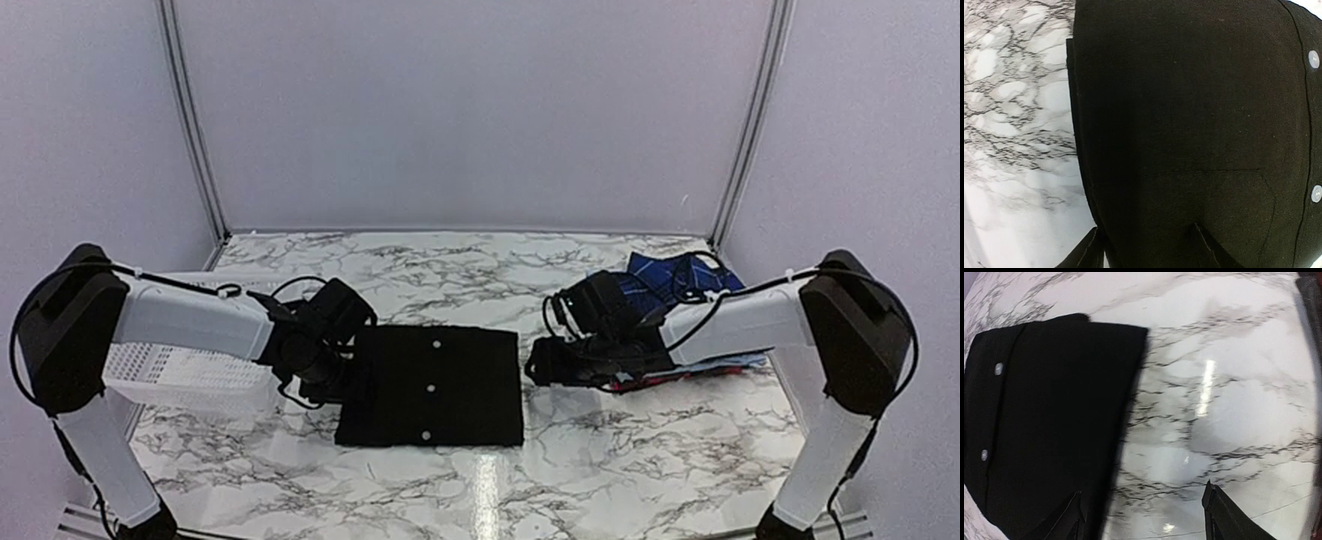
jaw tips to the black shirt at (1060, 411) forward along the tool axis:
6.3 cm
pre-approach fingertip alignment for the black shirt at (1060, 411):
6.1 cm to the left and 2.1 cm up
